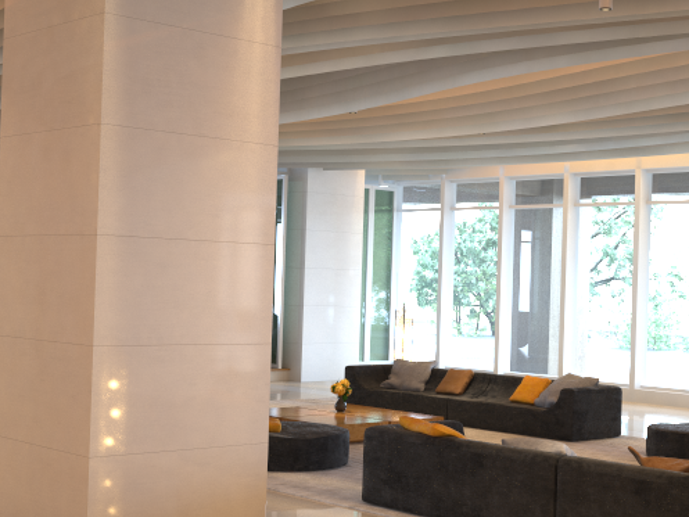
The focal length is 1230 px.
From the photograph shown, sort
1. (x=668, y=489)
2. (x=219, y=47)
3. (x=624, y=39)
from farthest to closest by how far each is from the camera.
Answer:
(x=624, y=39), (x=219, y=47), (x=668, y=489)

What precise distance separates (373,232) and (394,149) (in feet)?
12.4

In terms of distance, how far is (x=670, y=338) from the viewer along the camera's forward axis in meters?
17.9

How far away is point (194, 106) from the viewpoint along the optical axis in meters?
7.42

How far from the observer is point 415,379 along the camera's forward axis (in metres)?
15.5

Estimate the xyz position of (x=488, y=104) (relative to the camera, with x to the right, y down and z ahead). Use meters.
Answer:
(1.66, -1.77, 14.11)

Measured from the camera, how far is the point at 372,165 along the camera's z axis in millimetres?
19611

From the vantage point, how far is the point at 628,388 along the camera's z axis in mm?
18202

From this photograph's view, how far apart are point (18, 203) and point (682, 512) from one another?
441cm

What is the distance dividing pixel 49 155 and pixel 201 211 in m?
0.96

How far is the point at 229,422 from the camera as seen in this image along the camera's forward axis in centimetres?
759

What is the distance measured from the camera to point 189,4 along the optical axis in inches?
291

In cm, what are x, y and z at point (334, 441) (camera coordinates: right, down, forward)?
(-8, 160, 1073)

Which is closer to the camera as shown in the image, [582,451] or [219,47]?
[219,47]

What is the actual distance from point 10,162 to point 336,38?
2.84 meters

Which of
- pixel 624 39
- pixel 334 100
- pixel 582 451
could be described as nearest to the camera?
pixel 624 39

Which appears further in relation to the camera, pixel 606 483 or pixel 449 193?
pixel 449 193

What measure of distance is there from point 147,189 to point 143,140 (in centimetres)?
28

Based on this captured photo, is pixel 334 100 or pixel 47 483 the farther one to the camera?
pixel 334 100

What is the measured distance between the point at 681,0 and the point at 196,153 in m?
3.29

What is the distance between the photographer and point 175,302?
24.1ft

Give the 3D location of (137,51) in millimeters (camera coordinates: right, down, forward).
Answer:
(-1181, -1185, 7166)

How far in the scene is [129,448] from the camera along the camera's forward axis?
7145mm
